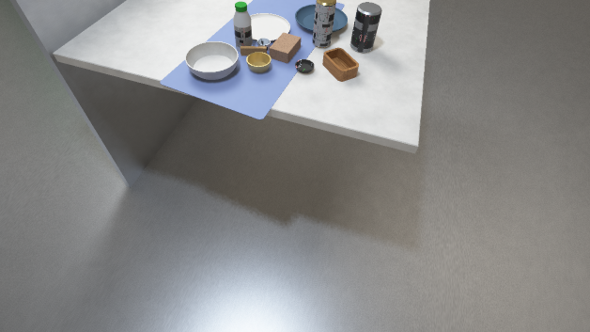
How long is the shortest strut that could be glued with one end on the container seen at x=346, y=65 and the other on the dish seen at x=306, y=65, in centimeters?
3.0
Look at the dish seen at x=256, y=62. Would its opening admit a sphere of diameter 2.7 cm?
yes
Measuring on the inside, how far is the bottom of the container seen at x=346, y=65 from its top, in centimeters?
2.8
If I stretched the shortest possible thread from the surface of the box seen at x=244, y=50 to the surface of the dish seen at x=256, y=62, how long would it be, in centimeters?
1.9
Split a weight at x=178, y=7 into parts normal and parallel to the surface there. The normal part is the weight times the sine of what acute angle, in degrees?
90
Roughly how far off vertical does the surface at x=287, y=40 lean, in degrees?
90
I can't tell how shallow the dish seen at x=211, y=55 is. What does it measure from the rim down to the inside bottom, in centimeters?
3.3
